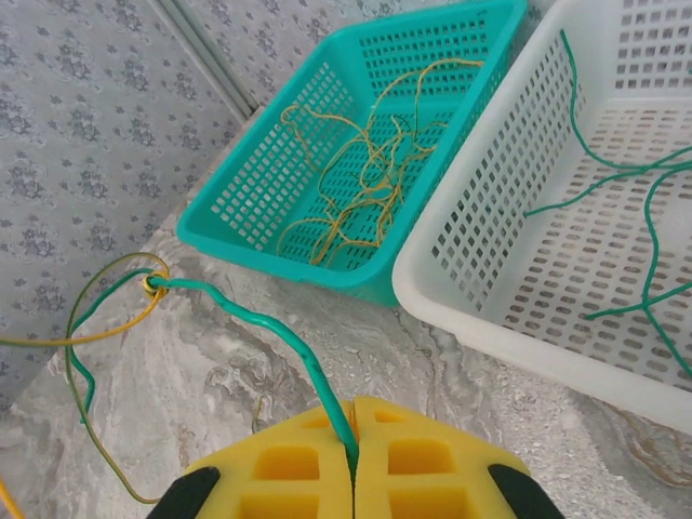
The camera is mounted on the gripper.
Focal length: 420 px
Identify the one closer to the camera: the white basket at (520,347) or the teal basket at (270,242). the white basket
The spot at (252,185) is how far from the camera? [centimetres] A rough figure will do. 49 centimetres
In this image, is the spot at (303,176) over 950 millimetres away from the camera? no
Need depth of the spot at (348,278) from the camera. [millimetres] 291 millimetres
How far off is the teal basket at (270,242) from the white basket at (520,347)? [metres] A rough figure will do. 0.35 metres
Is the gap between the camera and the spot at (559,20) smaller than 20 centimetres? no
